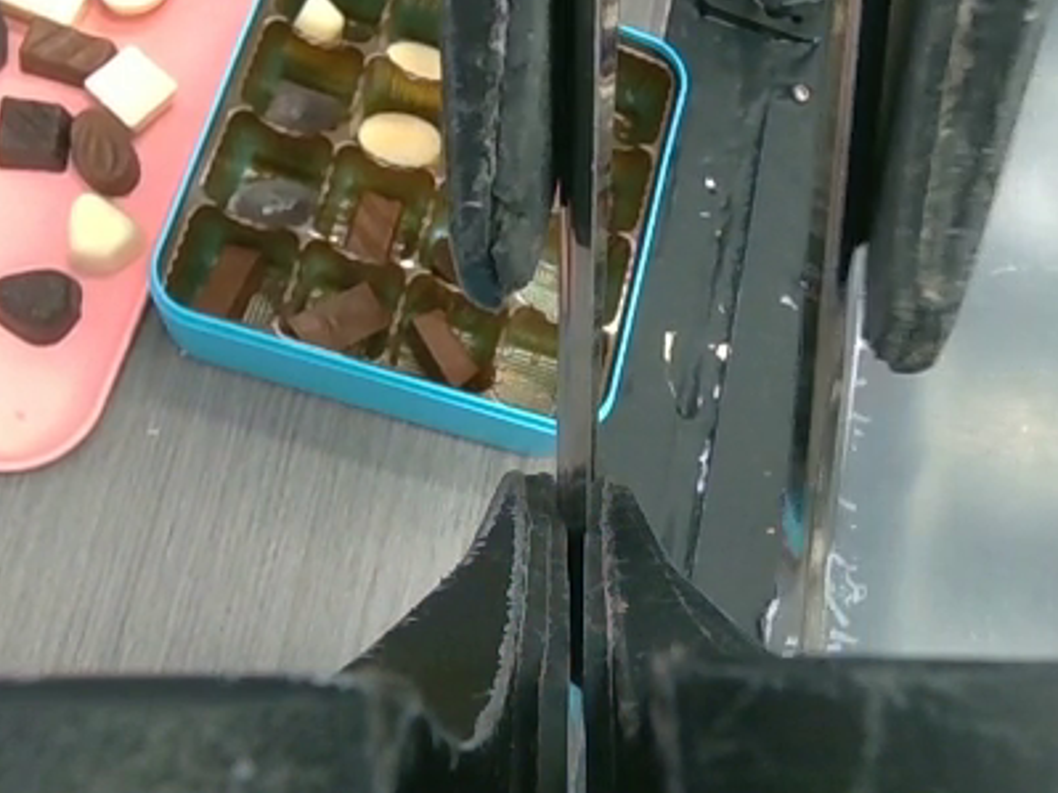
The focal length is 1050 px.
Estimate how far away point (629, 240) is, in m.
0.442
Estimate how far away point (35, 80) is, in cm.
43.4
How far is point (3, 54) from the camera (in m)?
0.428
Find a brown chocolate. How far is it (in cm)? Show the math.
Position in the image: (64, 54)
Edges: (22, 42), (100, 66)
Span in the image = √((100 − 22)² + (66 − 42)²) = 82 px
True span ≈ 3.2 cm
Depth = focal length × true span / span in the image = 1050 × 3.2 / 82 = 41.0 cm
